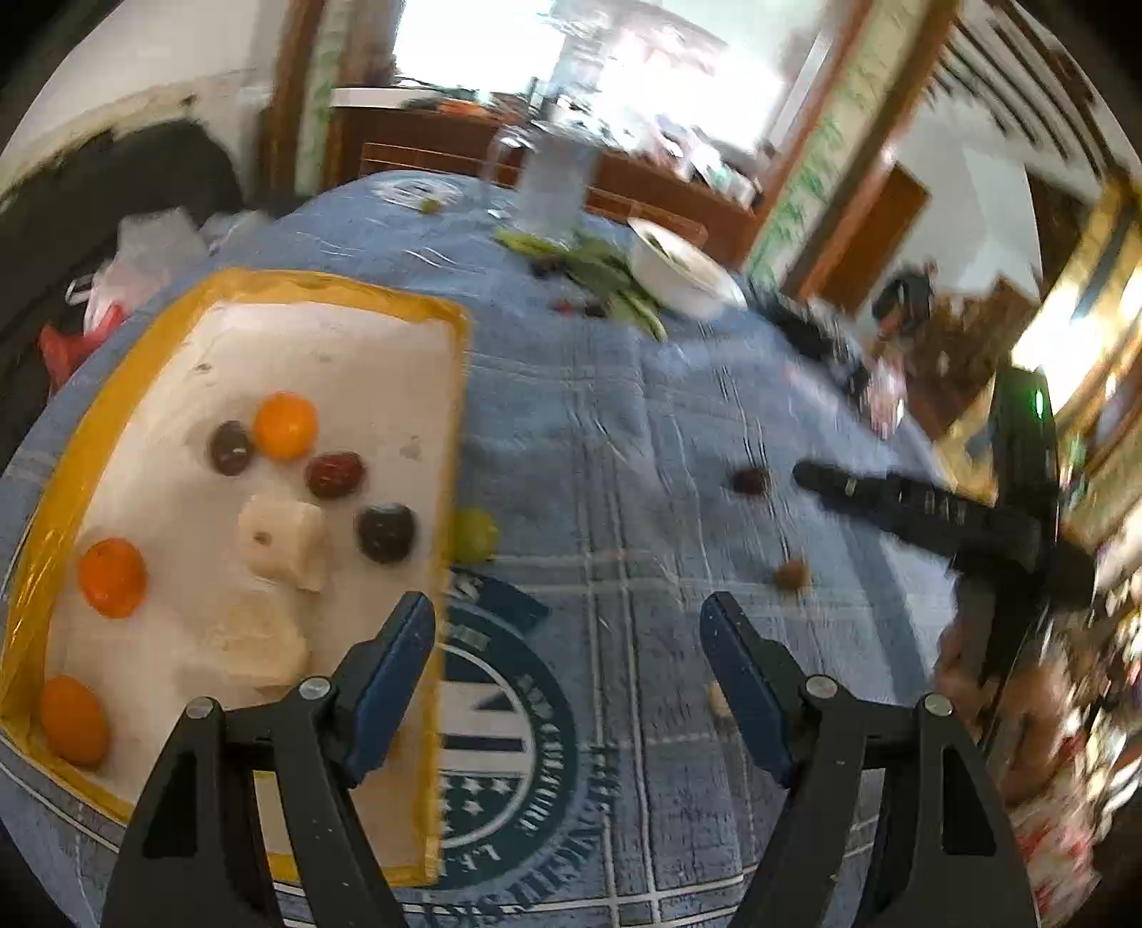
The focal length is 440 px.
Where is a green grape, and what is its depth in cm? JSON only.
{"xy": [472, 535], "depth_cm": 18.4}
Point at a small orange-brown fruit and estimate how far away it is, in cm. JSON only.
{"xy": [792, 572], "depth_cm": 23.4}
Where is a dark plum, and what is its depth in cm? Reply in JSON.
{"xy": [749, 479], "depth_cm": 27.9}
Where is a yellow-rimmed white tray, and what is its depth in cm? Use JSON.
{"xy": [329, 283], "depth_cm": 23.3}
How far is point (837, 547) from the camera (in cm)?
28.5
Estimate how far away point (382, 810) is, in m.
0.113
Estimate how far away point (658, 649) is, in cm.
17.8
